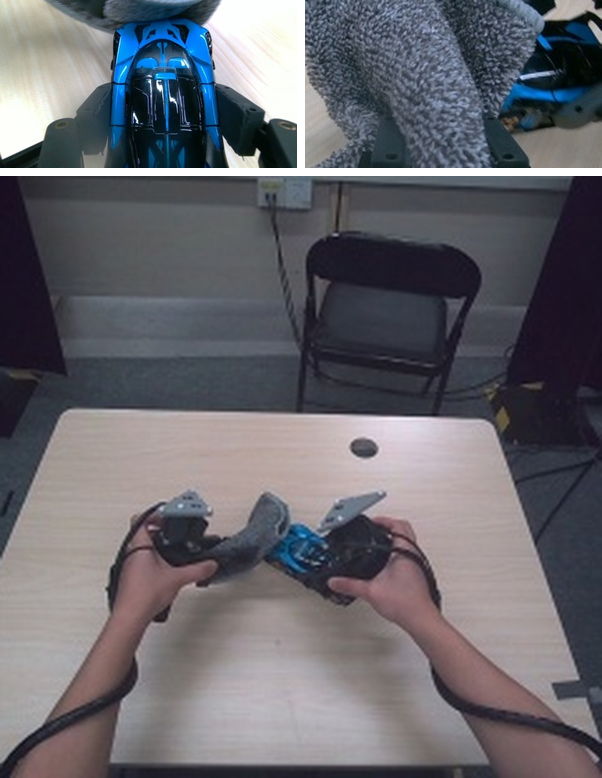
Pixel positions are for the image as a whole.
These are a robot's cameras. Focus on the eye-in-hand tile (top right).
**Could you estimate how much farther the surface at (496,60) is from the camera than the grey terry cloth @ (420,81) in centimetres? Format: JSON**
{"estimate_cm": 2}

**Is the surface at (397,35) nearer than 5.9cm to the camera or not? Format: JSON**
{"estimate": false}

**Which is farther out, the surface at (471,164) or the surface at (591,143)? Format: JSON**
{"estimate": "surface at (591,143)"}

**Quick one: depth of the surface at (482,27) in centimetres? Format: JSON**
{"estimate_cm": 11}

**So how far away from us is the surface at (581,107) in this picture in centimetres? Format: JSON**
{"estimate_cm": 15}

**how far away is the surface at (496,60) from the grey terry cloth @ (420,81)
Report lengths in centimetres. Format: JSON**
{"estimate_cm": 3}

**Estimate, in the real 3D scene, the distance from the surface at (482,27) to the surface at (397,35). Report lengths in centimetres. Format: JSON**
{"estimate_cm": 3}

